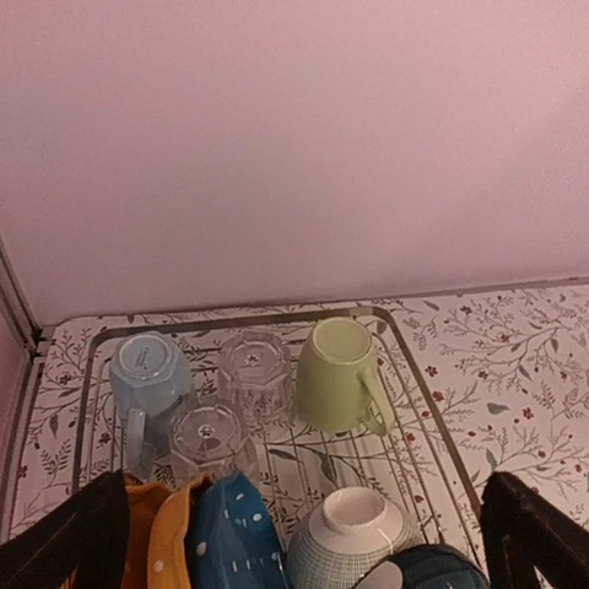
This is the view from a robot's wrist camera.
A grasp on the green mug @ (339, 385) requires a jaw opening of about 75 mm.
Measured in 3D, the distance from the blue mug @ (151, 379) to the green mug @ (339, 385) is 161 mm.
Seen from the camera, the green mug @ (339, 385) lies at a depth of 363 mm.
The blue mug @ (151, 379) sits 317 mm from the camera.
